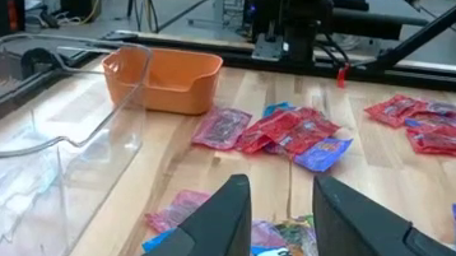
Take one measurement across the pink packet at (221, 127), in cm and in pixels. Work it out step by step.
Physical span: about 5.4 cm
Edge pixels: (200, 122), (240, 133)
Span in the image = sqrt((240 - 200)^2 + (133 - 122)^2) = 41 px
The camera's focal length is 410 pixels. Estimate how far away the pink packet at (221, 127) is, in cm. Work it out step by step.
Distance = focal length * physical span / span in the image = 410 * 5.4 / 41 = 54.0 cm
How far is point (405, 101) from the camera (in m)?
0.645
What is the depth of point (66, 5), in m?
4.163
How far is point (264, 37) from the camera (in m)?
0.850
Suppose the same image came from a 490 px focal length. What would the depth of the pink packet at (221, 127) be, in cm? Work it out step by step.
Distance = focal length * physical span / span in the image = 490 * 5.4 / 41 = 64.5 cm
